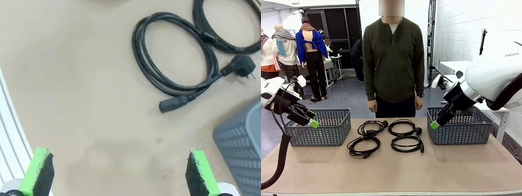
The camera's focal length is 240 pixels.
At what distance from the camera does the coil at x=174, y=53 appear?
418 mm

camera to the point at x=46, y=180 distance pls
107 mm

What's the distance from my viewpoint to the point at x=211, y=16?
443 mm

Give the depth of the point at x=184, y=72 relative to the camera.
411 mm

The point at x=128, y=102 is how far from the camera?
391 mm

